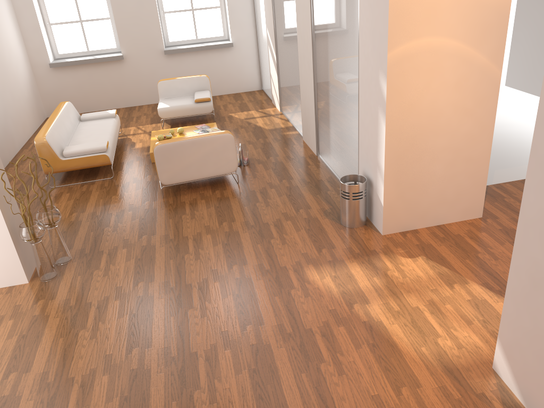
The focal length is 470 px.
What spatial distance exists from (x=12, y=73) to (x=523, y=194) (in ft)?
26.1

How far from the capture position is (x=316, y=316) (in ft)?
11.2

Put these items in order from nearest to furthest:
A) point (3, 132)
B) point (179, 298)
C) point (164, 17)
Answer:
point (179, 298) < point (3, 132) < point (164, 17)

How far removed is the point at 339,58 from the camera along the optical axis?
187 inches

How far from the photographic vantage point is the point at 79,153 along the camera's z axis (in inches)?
232

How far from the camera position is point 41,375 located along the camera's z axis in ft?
10.2

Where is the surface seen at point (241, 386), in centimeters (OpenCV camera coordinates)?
(-19, 112, 289)

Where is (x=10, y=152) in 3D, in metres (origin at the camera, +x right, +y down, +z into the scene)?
(-3.94, -0.77, 7.10)

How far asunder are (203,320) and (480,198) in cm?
275

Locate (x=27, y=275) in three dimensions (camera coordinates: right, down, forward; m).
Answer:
(-2.12, 0.63, 4.09)

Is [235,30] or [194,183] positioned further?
[235,30]

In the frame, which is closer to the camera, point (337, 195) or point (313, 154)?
point (337, 195)

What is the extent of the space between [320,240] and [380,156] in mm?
930

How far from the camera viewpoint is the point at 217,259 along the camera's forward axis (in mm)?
4181

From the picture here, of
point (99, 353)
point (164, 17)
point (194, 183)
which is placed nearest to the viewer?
point (99, 353)

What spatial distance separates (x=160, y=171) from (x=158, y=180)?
2.27 ft

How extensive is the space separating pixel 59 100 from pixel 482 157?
25.9 ft

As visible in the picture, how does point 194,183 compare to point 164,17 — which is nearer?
point 194,183

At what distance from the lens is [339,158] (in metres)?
5.31

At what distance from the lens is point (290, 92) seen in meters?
7.23

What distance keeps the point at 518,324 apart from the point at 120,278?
3.02 metres

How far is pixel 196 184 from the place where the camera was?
5693 mm

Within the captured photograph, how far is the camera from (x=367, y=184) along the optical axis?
449cm
